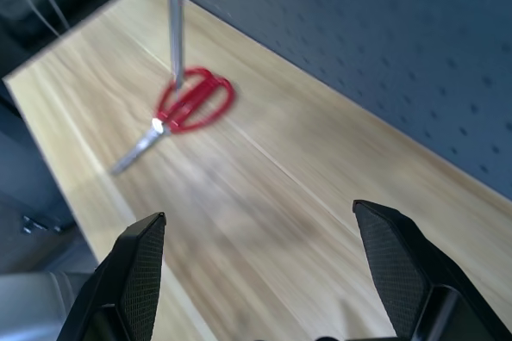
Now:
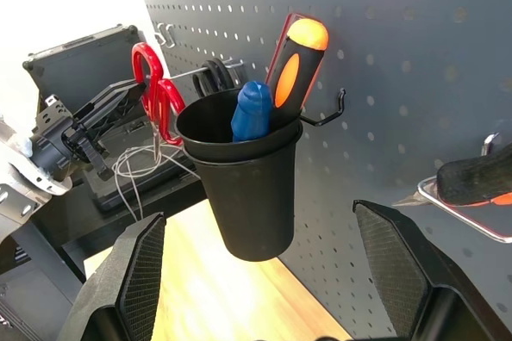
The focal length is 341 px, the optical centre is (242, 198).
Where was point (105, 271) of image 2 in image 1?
on the gripper
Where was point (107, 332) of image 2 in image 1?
on the gripper
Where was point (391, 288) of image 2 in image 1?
on the gripper
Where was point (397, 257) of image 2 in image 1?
on the gripper
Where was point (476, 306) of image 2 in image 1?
on the gripper
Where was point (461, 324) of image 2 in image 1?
on the gripper
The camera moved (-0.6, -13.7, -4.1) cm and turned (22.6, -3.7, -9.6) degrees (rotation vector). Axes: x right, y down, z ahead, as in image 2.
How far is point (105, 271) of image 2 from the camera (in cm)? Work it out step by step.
Match in image 1: it moves with the camera, so can't triangulate
Depth: about 9.2 cm
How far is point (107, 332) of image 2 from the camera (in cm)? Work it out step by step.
Match in image 1: it moves with the camera, so can't triangulate
Depth: about 8.3 cm
